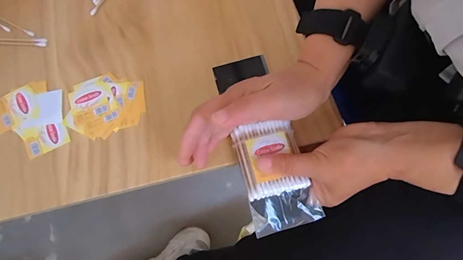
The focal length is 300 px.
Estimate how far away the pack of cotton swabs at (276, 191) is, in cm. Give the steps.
Edge pixels: (256, 122), (289, 228)
Real span ≈ 10.6 cm
Span in the image = sqrt((289 - 256)^2 + (228 - 122)^2) = 111 px
Distance = focal length * real span / span in the image = 300 * 10.6 / 111 = 28.6 cm
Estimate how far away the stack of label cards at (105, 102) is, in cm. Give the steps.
Edge pixels: (69, 105), (146, 105)
Real span ≈ 8.1 cm
Span in the image = 146 - 69 = 77 px
Distance = focal length * real span / span in the image = 300 * 8.1 / 77 = 31.6 cm
